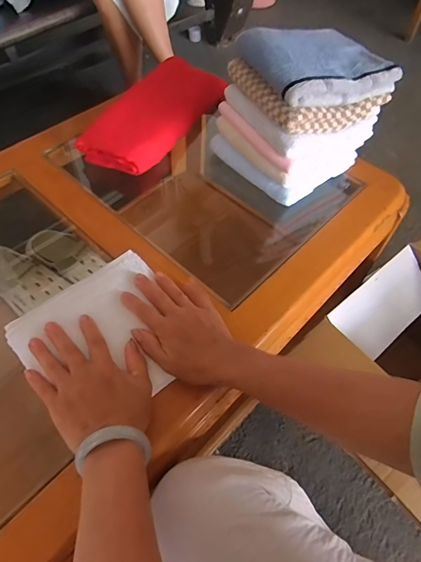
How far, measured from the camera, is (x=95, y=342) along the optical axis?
1.469ft

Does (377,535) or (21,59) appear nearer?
(377,535)

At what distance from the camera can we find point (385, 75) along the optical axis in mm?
531

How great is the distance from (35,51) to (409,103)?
1.293m

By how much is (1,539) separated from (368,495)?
2.073 ft

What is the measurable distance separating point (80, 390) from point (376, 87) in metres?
0.547

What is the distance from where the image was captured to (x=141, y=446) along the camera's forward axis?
0.370 metres

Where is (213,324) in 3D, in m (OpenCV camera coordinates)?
(0.003, 0.052, 0.465)

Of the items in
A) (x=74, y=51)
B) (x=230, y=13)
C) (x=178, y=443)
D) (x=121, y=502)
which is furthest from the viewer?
(x=230, y=13)

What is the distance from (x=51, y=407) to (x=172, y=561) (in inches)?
7.61

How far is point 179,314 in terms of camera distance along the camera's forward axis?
1.504 feet

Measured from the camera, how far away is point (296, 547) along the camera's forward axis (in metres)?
0.370

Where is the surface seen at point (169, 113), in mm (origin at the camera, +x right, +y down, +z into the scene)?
(-74, -305, 708)

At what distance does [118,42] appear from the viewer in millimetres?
1100

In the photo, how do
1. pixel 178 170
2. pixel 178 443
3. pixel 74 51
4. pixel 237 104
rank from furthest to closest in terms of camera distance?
pixel 74 51 → pixel 178 170 → pixel 237 104 → pixel 178 443

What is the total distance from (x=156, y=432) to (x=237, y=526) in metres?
0.126

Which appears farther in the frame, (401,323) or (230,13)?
(230,13)

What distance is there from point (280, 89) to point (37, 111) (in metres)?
1.395

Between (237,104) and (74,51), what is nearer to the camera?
(237,104)

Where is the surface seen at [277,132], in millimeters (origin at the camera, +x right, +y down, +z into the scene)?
(96, -212, 558)

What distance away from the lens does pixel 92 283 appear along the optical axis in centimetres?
50.9

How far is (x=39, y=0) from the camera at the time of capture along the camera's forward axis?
1.107m

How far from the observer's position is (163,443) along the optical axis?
0.442 metres
